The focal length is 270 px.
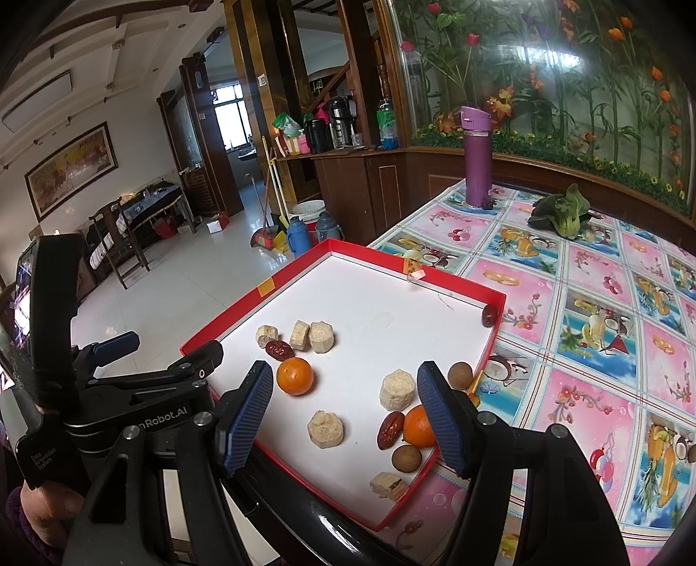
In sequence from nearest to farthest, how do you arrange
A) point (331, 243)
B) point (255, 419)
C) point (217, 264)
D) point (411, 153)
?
1. point (255, 419)
2. point (331, 243)
3. point (411, 153)
4. point (217, 264)

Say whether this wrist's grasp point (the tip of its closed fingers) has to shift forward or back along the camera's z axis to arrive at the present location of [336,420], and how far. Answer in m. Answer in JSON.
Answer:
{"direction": "forward", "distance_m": 0.059}

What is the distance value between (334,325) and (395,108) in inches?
56.70

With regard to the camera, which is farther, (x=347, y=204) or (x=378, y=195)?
(x=347, y=204)

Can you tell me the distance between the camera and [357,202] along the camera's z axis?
1.611 m

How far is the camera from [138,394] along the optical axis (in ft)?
0.304

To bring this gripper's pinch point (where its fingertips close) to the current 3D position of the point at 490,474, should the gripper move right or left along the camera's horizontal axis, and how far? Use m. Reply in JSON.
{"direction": "right", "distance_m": 0.037}

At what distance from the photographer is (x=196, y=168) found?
3.179 metres

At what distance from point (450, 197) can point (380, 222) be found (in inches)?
43.77

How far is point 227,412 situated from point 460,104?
1.537 meters

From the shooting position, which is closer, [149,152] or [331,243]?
[331,243]

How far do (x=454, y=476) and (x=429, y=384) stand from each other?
0.123m

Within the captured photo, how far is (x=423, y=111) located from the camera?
120.1 cm

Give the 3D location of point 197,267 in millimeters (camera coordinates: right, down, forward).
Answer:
(-1398, -261, 2268)

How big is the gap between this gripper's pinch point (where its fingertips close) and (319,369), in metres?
0.126

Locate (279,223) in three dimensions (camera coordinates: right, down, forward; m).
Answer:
(-0.567, -0.622, 2.236)

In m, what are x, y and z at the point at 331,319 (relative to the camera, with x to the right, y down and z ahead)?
(-0.015, 0.027, 0.301)

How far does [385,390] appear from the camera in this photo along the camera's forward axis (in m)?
0.196

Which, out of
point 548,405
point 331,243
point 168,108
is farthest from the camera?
point 168,108

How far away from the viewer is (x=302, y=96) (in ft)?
5.582

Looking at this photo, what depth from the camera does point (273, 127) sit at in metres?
1.697

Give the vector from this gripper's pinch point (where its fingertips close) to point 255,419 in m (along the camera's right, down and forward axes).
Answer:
(-0.035, 0.010, -0.040)

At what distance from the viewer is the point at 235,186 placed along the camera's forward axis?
3258 mm

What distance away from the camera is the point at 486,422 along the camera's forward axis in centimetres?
7.1

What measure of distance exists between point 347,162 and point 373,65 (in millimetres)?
692

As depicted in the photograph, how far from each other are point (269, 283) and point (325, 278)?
0.252ft

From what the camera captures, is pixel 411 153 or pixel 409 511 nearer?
pixel 409 511
